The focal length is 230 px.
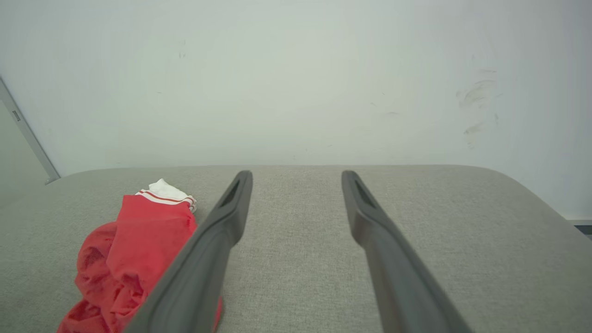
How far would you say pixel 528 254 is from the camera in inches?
10.39

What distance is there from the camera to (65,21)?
59.5 centimetres

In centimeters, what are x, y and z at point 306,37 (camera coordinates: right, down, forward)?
(2.8, -30.3, 53.8)

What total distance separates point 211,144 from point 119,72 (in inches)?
12.99

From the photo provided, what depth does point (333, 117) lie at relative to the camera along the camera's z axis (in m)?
0.61

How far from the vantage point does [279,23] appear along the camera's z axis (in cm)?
53.3

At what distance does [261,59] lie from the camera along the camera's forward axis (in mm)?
574

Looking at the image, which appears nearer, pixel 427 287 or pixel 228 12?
pixel 427 287

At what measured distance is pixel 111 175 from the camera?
1.812ft

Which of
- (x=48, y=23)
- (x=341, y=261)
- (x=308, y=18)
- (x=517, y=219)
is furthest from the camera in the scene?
(x=48, y=23)

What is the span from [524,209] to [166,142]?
0.88 metres

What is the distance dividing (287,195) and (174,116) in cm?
49.4

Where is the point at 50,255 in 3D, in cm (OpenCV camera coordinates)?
(-36.3, 13.6, 31.4)

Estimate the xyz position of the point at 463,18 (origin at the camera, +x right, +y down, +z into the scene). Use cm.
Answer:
(36.7, -31.9, 47.7)

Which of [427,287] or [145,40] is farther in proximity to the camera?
[145,40]

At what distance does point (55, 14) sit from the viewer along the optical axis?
0.59 meters

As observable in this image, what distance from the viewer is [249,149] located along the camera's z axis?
0.70m

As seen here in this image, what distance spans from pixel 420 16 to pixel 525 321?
56.0cm

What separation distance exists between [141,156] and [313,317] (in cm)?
79.1

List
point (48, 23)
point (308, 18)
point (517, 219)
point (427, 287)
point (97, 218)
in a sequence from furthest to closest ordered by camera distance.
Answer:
1. point (48, 23)
2. point (308, 18)
3. point (97, 218)
4. point (517, 219)
5. point (427, 287)

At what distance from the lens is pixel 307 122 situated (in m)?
0.63

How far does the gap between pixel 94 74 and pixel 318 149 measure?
2.331ft

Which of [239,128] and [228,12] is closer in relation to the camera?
[228,12]
